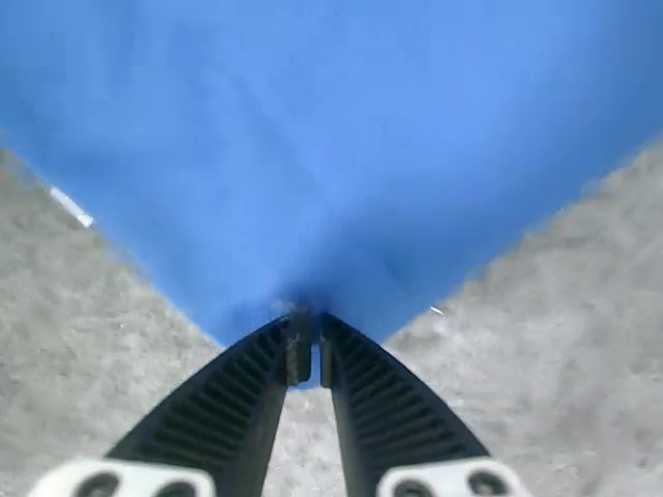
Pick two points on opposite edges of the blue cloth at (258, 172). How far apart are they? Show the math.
Actual size ~ 16.5 cm
Edge pixels: (36, 172), (606, 172)
Apparent size = 606 - 36 = 570 px
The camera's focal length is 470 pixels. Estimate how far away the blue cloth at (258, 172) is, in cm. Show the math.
Depth = focal length * actual size / apparent size = 470 * 16.5 / 570 = 13.6 cm
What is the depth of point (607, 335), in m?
0.160
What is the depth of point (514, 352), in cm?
16.3
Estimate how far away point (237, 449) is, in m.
0.084
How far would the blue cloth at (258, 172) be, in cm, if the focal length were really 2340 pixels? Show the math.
Depth = focal length * actual size / apparent size = 2340 * 16.5 / 570 = 67.7 cm
